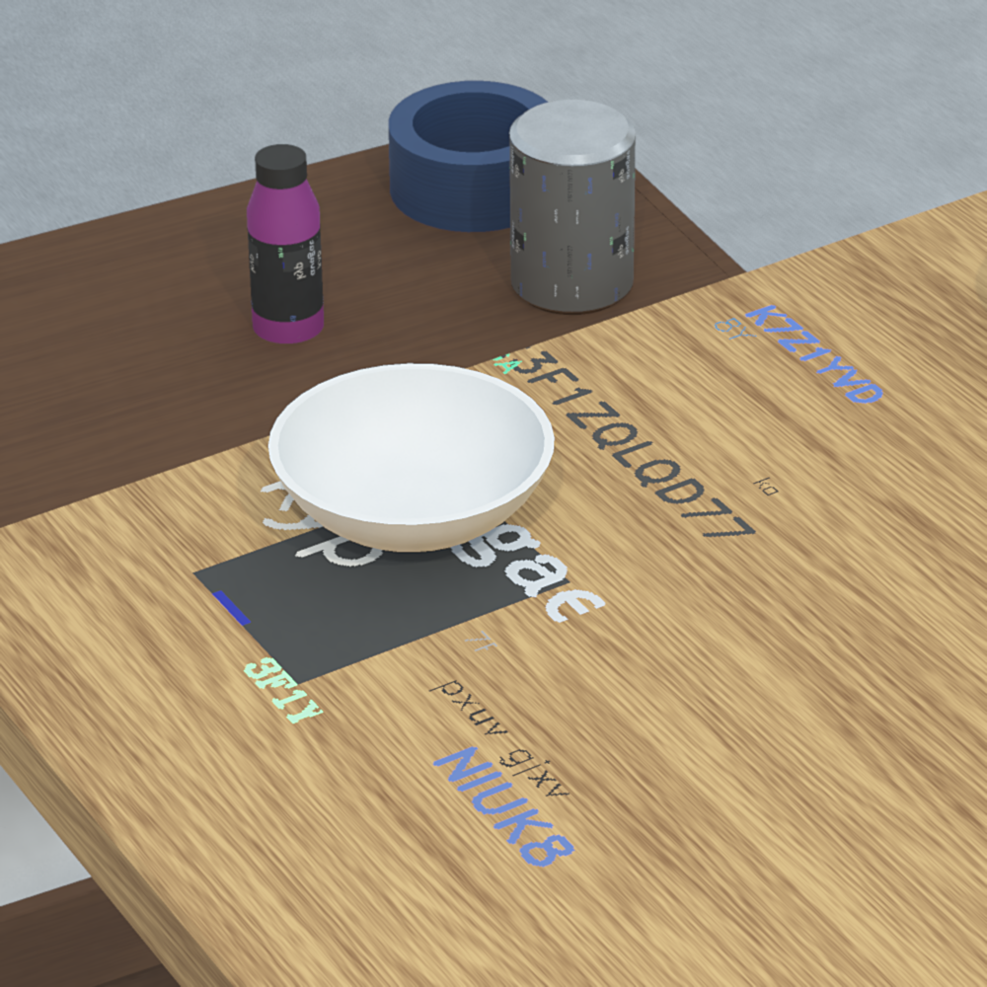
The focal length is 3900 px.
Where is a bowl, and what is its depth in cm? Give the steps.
Position in the image: (412, 454)
Edges: (270, 457), (550, 457)
Size in the image = 550 - 270 = 280 px
Real size ≈ 8.8 cm
Depth = focal length · real size / size in the image = 3900 · 8.8 / 280 = 122.6 cm
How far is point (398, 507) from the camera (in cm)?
124.4
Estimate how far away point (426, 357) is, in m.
2.296
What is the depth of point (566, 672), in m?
1.179
